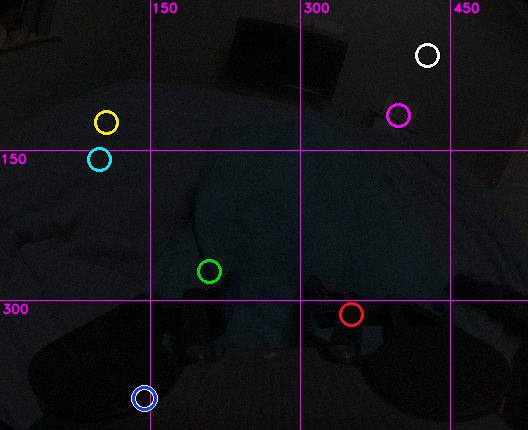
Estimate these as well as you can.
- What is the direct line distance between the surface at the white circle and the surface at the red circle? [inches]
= 86.3
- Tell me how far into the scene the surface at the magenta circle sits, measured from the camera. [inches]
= 63.6
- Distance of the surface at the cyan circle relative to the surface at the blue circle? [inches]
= 16.6
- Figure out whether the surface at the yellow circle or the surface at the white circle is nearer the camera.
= surface at the yellow circle
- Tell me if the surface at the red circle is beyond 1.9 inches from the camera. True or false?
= true
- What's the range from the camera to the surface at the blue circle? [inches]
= 1.5
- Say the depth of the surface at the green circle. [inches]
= 5.8
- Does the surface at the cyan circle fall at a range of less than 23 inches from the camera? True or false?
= true
